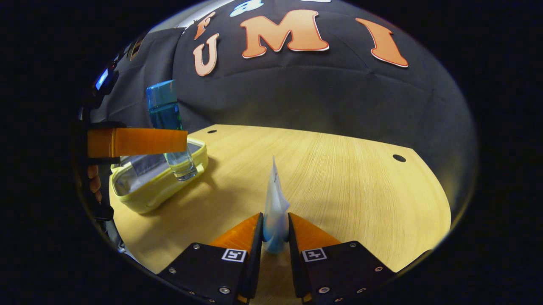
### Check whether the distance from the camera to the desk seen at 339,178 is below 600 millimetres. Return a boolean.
true

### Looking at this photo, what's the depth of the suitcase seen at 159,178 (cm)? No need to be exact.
The suitcase seen at 159,178 sits about 19 centimetres away.

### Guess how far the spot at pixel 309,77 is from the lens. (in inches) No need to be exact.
About 16 inches.

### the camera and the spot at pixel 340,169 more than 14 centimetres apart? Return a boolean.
true

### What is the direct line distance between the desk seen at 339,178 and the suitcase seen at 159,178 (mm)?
About 384 millimetres apart.

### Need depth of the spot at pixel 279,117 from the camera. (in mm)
Estimated at 569 millimetres.

